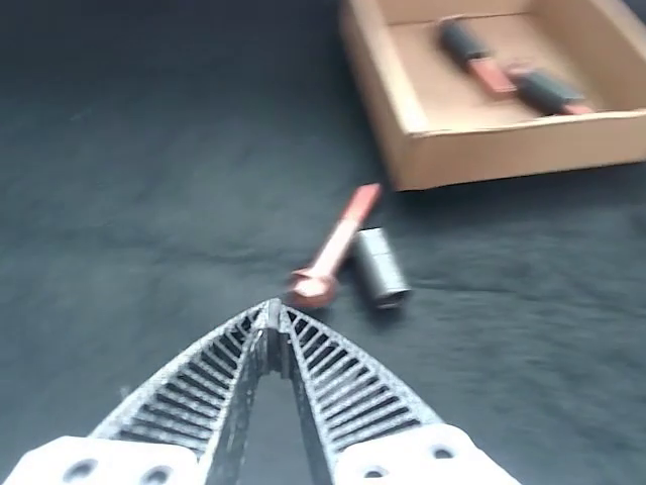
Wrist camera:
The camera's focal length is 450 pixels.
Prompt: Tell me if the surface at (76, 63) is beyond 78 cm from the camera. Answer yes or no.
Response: no

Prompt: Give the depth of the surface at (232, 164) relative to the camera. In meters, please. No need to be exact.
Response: 0.29 m from the camera.

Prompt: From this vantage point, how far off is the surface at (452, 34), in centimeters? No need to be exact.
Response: Roughly 37 cm.

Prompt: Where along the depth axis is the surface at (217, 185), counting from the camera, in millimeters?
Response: It's about 279 mm away.

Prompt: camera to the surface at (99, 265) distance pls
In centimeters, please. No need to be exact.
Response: That's 24 cm.

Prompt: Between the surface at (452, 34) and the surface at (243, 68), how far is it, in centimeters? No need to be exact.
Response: It's about 17 cm.

